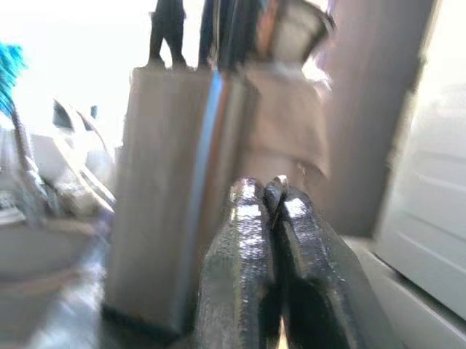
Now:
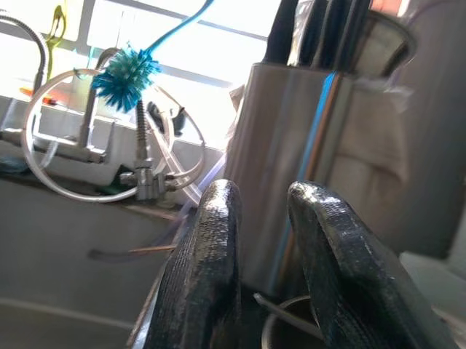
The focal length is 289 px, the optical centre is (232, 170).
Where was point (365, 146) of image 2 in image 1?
[284, 139]
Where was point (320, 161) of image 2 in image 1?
[215, 177]
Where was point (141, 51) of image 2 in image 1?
[2, 44]
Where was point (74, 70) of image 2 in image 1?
out of view
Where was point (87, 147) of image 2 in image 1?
out of view
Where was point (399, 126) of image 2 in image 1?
[319, 115]
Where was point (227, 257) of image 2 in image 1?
on the gripper
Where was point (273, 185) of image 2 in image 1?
[164, 208]
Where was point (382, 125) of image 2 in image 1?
[301, 115]
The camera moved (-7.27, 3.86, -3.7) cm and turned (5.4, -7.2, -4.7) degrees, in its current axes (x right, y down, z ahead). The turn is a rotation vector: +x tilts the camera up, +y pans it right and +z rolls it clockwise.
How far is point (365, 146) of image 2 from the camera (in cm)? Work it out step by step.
Same point in image 1: (284, 139)
Lens distortion: small
Without the rotation = (284, 139) rotated by (-5.4, 7.2, 4.7) degrees = (324, 172)
Shift in x = 324 − 365 = -41 px
Pixels from centre = 324 − 232 = 92 px
Depth = (focal length × move right − pixels from centre × move ahead) ÷ shift = (289 × (-7.27) − 92 × (-3.7)) ÷ (-41) = (-2101.03 − (-340.4)) ÷ (-41) = -1760.63 ÷ (-41) = 42.9 cm
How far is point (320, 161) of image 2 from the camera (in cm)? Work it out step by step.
Same point in image 1: (215, 177)
Lens distortion: small
Without the rotation = (215, 177) rotated by (-5.4, 7.2, 4.7) degrees = (250, 204)
Shift in x = 250 − 320 = -70 px
Pixels from centre = 250 − 232 = 18 px
Depth = (focal length × move right − pixels from centre × move ahead) ÷ shift = (289 × (-7.27) − 18 × (-3.7)) ÷ (-70) = (-2101.03 − (-66.6)) ÷ (-70) = -2034.43 ÷ (-70) = 29.1 cm
